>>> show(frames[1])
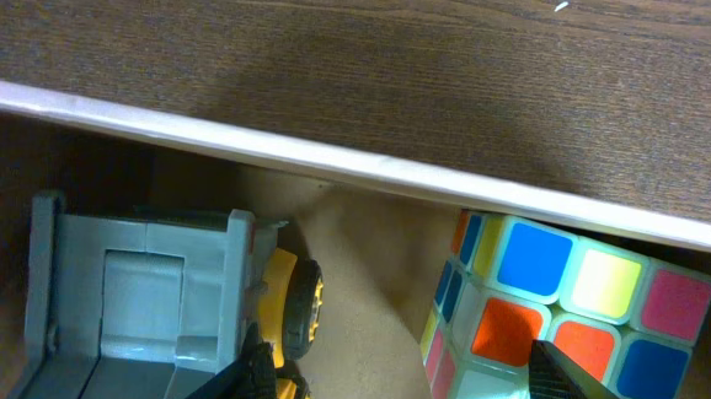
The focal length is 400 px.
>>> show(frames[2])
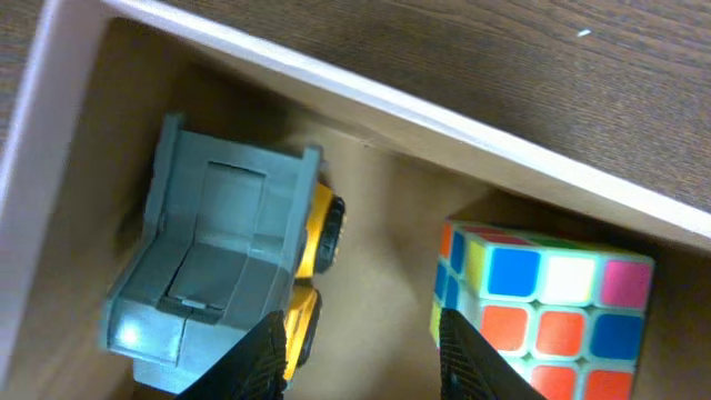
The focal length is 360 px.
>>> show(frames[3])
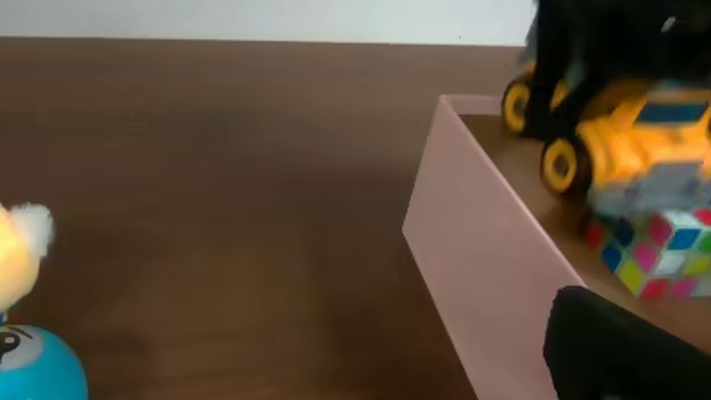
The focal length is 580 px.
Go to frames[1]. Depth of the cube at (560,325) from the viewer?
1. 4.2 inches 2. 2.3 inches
1.
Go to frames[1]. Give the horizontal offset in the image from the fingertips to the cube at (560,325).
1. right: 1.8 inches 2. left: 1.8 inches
1.
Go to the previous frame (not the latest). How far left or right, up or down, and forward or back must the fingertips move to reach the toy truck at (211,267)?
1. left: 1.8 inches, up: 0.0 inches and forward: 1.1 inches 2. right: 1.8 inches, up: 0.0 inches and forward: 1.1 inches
1.
